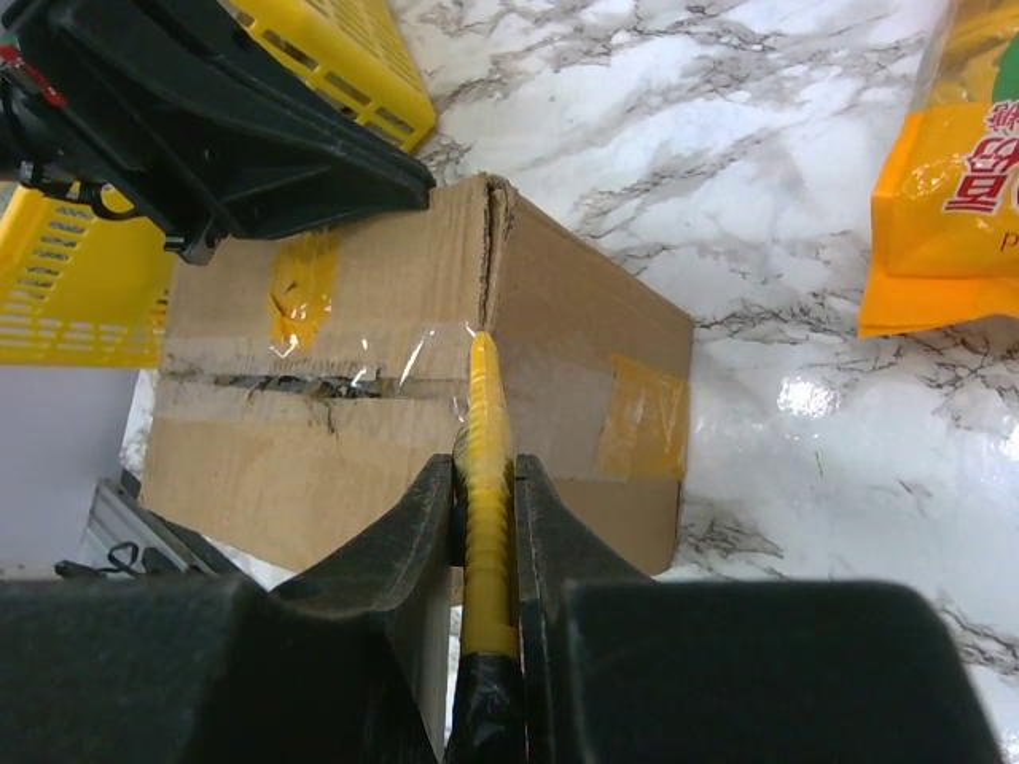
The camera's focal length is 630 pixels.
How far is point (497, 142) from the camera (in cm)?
47.2
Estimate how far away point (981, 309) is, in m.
0.23
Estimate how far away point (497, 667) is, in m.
0.10
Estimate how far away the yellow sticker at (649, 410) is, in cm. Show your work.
Physical size ≈ 5.3 cm
Endpoints: (638, 476), (656, 369)
Size in pixels = √((656 - 638)² + (476 - 369)²) = 109 px
Depth = focal length × physical size / size in pixels = 630 × 5.3 / 109 = 30.6 cm
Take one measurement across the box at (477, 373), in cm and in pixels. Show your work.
Physical size ≈ 29.0 cm
Endpoints: (160, 371), (686, 375)
Size in pixels = √((686 - 160)² + (375 - 371)²) = 526 px
